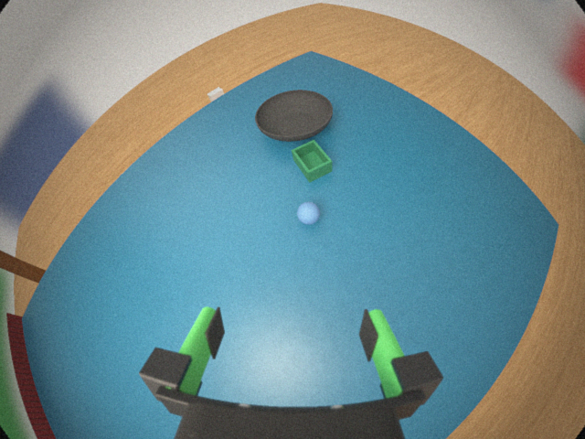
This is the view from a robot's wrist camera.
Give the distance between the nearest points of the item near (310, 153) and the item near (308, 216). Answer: Approx. 0.06 m
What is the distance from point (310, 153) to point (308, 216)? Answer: Approx. 0.18 m
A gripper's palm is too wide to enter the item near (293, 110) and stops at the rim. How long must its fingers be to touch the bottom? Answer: Approx. 0.04 m
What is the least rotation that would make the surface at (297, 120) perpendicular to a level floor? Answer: Approx. 90 degrees
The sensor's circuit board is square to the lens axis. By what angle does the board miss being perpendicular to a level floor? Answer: Approx. 64 degrees
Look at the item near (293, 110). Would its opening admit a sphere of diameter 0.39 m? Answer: No
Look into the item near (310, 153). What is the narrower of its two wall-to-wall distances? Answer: Approx. 0.05 m
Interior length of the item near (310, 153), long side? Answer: Approx. 0.06 m
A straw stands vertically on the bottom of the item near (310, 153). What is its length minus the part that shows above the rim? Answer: Approx. 0.03 m
